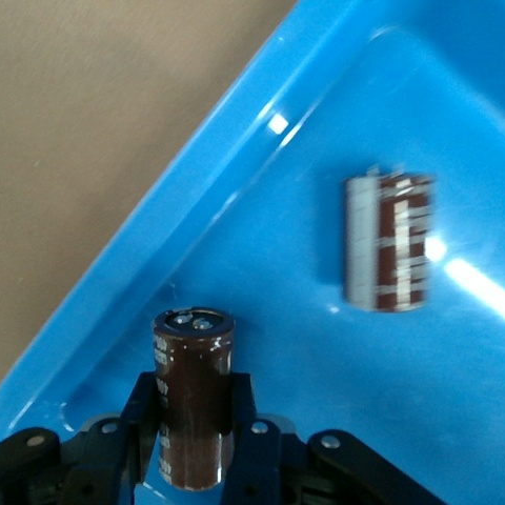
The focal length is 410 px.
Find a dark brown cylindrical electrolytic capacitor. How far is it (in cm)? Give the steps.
Pixel: (192, 337)
Endpoints: (160, 399), (230, 399)
Span in pixels = 230 - 160 = 70 px
Actual span ~ 2.5 cm
Depth = focal length * actual span / span in pixels = 410 * 2.5 / 70 = 14.6 cm
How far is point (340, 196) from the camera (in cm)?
15.8
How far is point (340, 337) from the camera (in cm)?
17.1
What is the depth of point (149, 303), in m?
0.169
